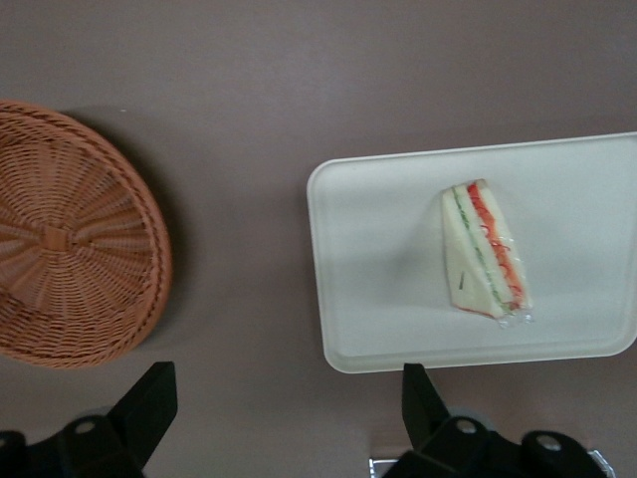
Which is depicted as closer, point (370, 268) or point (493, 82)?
point (493, 82)

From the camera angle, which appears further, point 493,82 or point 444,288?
point 444,288

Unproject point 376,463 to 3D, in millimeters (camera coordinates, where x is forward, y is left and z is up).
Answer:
(536, -78, -306)

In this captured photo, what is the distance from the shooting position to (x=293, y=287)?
0.464m

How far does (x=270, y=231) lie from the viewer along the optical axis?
1.456 ft

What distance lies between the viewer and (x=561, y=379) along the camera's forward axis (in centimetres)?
48.7

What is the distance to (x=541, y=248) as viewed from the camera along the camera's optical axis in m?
0.437

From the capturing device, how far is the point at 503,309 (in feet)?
1.135

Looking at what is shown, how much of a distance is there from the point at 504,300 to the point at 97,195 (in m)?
0.432

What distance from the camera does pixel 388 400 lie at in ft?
1.663

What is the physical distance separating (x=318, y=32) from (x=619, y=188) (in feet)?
1.179

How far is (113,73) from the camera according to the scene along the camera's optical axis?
399mm

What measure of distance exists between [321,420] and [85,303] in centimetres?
33.7

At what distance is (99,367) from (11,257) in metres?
0.174

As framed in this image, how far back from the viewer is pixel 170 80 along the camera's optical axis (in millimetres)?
399

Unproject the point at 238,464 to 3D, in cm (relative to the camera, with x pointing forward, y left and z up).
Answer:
(54.8, 11.8, -31.5)

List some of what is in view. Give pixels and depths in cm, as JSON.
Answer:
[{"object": "wrapped sandwich", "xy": [485, 248], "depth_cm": 37.2}, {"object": "tray", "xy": [369, 269], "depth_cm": 45.2}, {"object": "basket", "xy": [71, 259], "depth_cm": 45.0}]

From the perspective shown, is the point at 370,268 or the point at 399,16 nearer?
the point at 399,16
